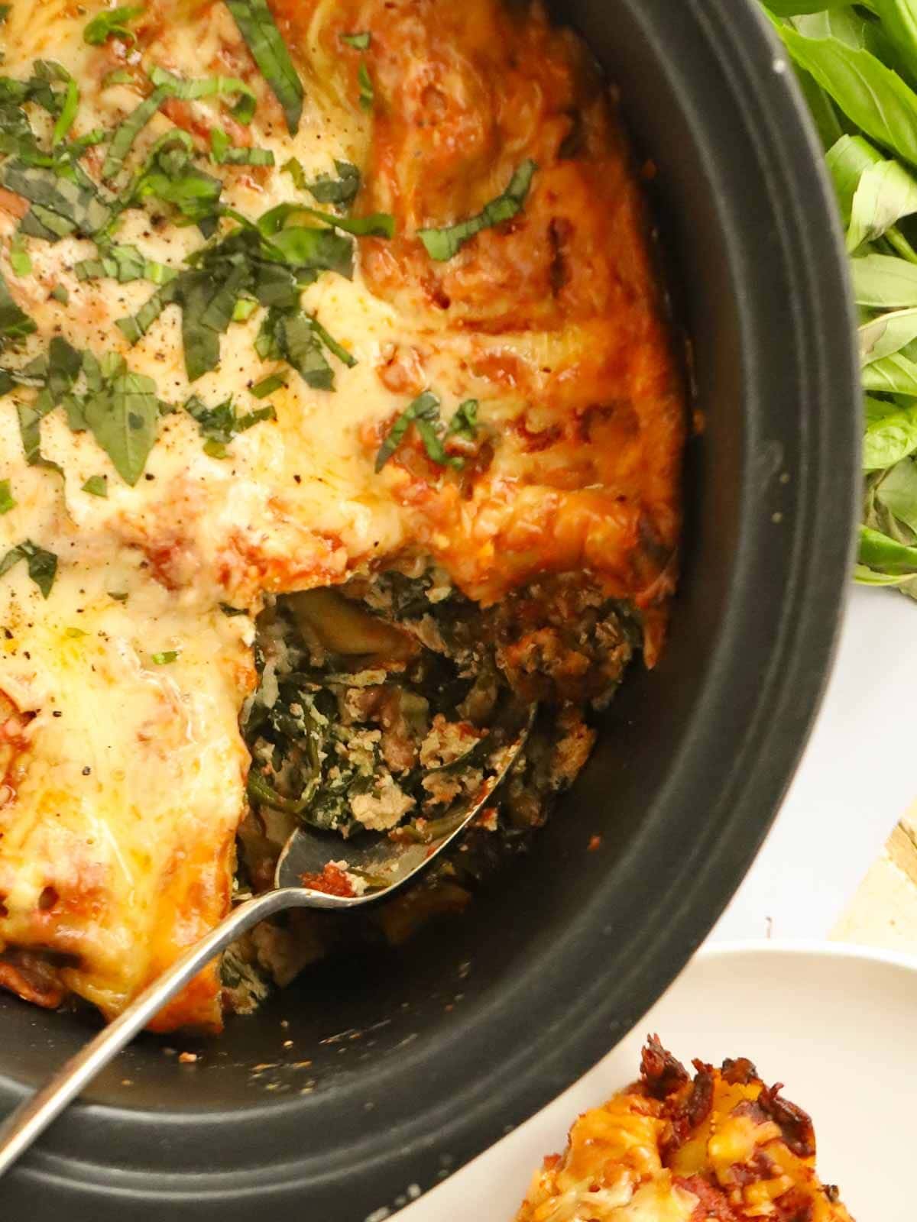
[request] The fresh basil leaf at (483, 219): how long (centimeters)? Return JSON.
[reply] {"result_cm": 2.8}
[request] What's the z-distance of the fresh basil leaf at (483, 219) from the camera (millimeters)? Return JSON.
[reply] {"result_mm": 374}
